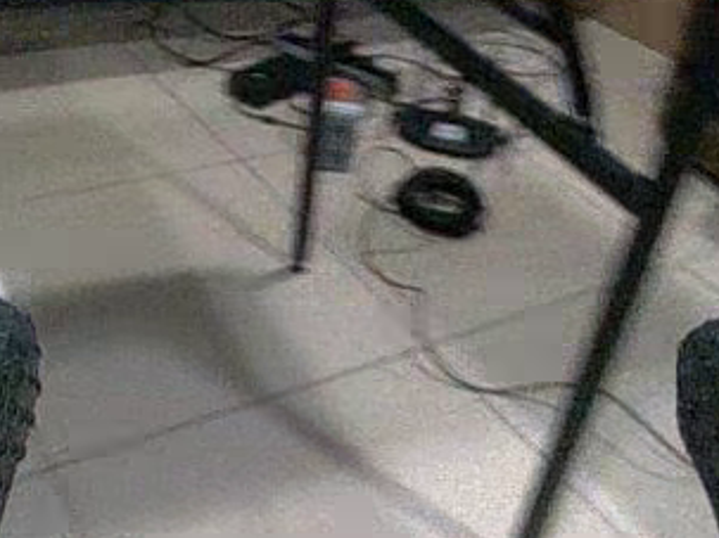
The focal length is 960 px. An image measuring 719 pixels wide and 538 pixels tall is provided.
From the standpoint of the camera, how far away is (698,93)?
2.384 ft

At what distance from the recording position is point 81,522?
3.257ft

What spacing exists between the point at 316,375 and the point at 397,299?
0.692 feet

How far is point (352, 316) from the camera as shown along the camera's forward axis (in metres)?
1.330

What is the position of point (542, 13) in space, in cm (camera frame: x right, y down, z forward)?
(15.4, -21.9, 81.8)

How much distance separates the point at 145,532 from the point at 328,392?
30.6 cm

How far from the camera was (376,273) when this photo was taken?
141.8cm

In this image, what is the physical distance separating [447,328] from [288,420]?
0.301m

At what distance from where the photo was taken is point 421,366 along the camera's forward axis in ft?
4.183

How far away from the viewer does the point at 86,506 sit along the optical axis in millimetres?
1009

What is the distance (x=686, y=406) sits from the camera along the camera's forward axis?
10.3 centimetres

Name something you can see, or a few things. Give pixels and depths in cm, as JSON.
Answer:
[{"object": "counter legs", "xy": [615, 292], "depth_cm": 82.9}]

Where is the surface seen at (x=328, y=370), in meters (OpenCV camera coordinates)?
(-0.043, 0.132, 1.237)

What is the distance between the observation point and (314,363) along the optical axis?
1.245 m
